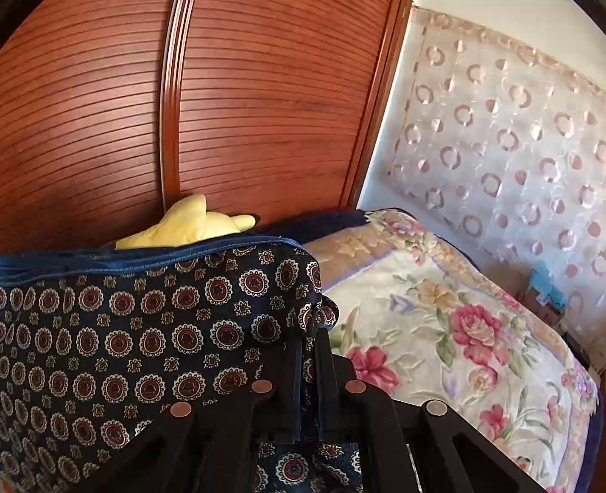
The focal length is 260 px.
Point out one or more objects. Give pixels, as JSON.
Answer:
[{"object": "garment", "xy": [118, 341]}, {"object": "waistband", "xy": [190, 252]}, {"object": "floral quilt", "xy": [458, 319]}]

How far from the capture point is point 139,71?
254mm

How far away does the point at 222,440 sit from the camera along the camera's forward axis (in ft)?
0.160

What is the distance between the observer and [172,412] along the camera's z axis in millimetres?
58

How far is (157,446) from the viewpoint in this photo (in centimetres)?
4.5

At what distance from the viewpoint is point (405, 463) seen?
0.040 metres

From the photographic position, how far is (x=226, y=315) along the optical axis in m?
0.147
